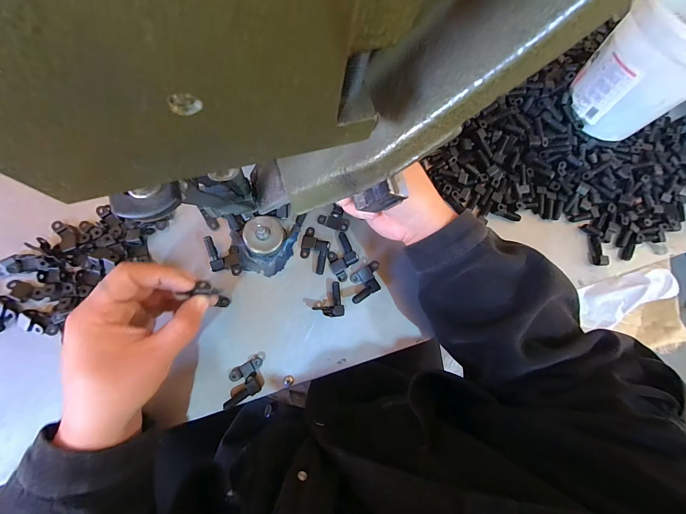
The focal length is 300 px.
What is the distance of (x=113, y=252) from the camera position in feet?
0.968

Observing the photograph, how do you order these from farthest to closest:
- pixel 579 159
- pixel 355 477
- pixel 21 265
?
pixel 579 159 → pixel 21 265 → pixel 355 477

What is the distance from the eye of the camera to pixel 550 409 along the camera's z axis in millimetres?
248

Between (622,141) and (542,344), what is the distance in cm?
32.7

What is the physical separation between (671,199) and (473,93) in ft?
1.590

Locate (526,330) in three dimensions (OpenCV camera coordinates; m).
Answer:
(0.155, 0.063, 0.256)

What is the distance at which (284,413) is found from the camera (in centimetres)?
43.3

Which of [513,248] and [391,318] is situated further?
[391,318]

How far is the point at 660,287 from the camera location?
3.556ft

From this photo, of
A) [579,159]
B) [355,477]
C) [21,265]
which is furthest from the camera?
[579,159]

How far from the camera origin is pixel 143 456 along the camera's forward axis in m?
0.239

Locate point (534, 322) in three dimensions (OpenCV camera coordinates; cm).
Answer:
(16.4, 5.6, 25.8)

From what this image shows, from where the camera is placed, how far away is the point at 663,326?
4.094 feet

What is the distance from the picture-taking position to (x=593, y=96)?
1.161ft

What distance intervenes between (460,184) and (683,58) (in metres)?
0.215

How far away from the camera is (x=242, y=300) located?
1.019 feet

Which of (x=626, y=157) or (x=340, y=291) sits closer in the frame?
(x=340, y=291)

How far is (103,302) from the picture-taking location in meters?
0.198

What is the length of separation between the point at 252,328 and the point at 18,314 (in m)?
0.213

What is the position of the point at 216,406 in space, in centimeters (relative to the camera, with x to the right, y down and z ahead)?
(-12.3, 14.5, 29.2)

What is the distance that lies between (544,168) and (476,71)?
34.6cm

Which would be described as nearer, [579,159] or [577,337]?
[577,337]

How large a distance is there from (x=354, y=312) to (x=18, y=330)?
12.47 inches
